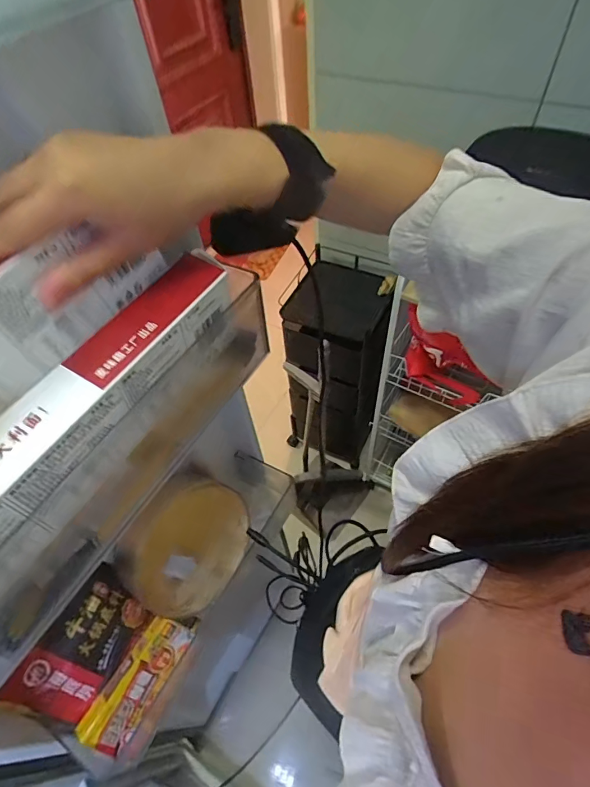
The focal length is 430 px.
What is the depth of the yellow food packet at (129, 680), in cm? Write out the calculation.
Endpoints: (178, 621), (92, 750)
Actual span ≈ 19.1 cm
Span in pixels = √((178 - 92)² + (750 - 621)²) = 155 px
Depth = focal length × actual span / span in pixels = 430 × 19.1 / 155 = 53.0 cm
